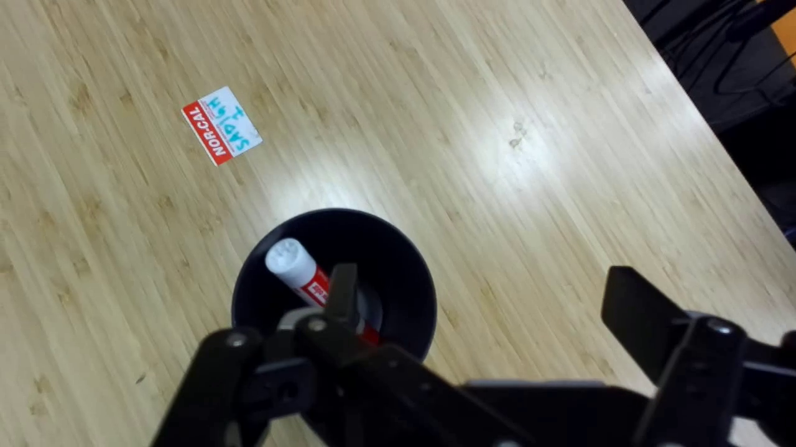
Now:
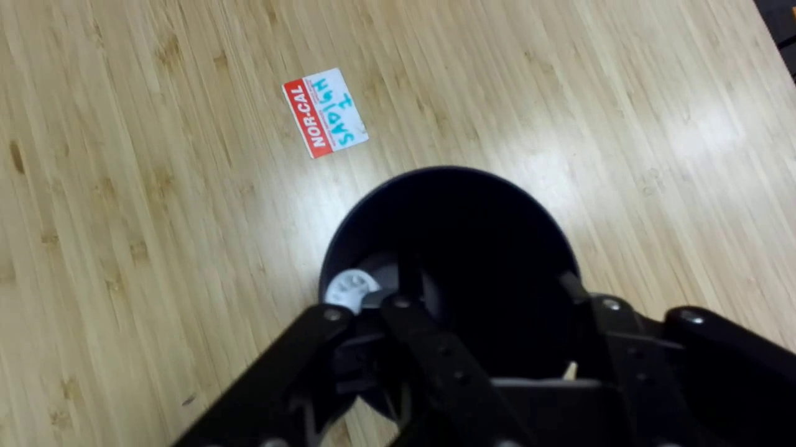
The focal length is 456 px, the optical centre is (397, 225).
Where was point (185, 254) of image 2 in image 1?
[119, 262]
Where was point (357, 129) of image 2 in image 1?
[251, 134]
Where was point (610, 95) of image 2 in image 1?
[471, 66]
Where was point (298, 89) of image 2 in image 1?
[196, 110]
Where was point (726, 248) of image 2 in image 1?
[591, 179]
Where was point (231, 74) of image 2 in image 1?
[136, 108]
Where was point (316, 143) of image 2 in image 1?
[217, 152]
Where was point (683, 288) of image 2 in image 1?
[556, 220]
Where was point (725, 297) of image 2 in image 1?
[594, 221]
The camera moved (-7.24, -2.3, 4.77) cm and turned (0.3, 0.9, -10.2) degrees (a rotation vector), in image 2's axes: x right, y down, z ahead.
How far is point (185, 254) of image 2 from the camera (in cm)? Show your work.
Match in image 1: (119, 262)
Lens distortion: small
Corrected for the turn = (119, 262) rotated by (-0.3, -0.9, 10.2) degrees = (107, 214)
Parallax in x = 107 - 185 = -78 px
Pixels from centre = 107 - 397 = -290 px
Depth = (focal length × move right - pixels from centre × move ahead) / parallax = (456 × (-7.24) - (-290) × 4.77) / (-78) = (-3301.44 - (-1383.3)) / (-78) = -1918.14 / (-78) = 24.6 cm
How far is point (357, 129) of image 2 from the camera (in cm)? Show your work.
Match in image 1: (251, 134)
Lens distortion: small
Corrected for the turn = (251, 134) rotated by (-0.3, -0.9, 10.2) degrees = (262, 111)
Parallax in x = 262 - 357 = -95 px
Pixels from centre = 262 - 397 = -135 px
Depth = (focal length × move right - pixels from centre × move ahead) / parallax = (456 × (-7.24) - (-135) × 4.77) / (-95) = (-3301.44 - (-643.95)) / (-95) = -2657.49 / (-95) = 28.0 cm
